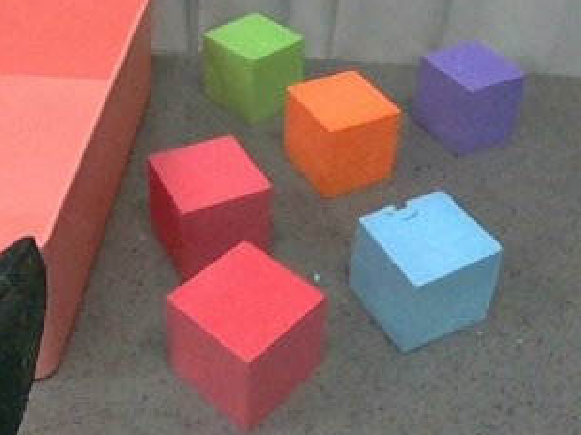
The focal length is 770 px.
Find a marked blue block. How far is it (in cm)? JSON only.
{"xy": [424, 261], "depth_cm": 41.9}
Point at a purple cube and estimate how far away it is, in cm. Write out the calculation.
Location: (470, 89)
Endpoints: (453, 151), (479, 45)
Apparent size = √((479 − 453)² + (151 − 45)²) = 109 px
True size ≈ 8.9 cm
Depth = focal length × true size ÷ apparent size = 770 × 8.9 ÷ 109 = 62.9 cm
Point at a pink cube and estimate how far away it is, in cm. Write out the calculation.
Location: (244, 322)
Endpoints: (191, 383), (298, 276)
Apparent size = √((298 − 191)² + (383 − 276)²) = 151 px
True size ≈ 8.1 cm
Depth = focal length × true size ÷ apparent size = 770 × 8.1 ÷ 151 = 41.3 cm
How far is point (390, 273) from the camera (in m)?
0.429
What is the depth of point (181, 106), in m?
0.645
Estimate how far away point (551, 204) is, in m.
0.564
